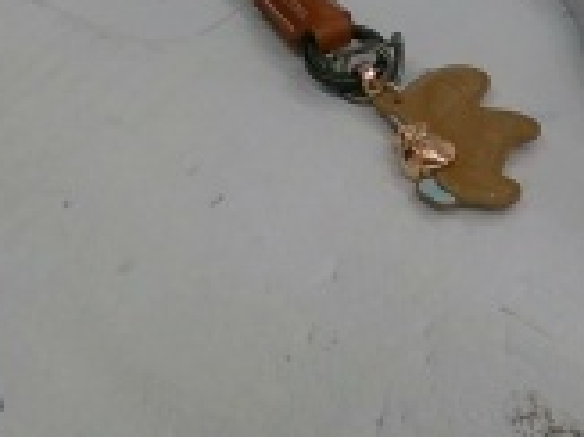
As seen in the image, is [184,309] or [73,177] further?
[73,177]

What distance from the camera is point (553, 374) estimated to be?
179mm

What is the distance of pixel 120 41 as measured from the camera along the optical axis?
0.905 ft

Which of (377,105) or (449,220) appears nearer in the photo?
(449,220)

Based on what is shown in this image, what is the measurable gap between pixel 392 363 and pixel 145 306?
2.54 inches

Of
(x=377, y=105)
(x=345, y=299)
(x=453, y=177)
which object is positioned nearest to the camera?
(x=345, y=299)

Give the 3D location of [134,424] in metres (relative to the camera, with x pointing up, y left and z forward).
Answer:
(-0.048, 0.036, 0.178)

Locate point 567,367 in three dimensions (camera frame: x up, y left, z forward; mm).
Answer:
(-34, -63, 180)

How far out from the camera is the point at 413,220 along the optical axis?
0.21 metres

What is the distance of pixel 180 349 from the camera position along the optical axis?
19.1 cm

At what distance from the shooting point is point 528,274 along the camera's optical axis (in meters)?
0.20

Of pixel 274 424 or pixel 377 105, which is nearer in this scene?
pixel 274 424

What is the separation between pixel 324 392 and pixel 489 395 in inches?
1.47

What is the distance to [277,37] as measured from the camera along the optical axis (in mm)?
269

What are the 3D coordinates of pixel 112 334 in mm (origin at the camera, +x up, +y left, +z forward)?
(-29, 45, 195)

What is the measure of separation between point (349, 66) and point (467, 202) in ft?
0.20

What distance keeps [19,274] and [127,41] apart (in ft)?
0.34

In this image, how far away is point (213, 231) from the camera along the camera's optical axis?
215mm

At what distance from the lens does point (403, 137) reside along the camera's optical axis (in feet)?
0.75

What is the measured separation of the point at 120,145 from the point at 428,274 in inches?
4.07

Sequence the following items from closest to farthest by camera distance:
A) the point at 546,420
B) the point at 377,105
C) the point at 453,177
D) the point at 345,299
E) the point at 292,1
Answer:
1. the point at 546,420
2. the point at 345,299
3. the point at 453,177
4. the point at 377,105
5. the point at 292,1

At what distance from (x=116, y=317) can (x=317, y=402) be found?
57 mm

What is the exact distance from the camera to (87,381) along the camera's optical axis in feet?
0.61
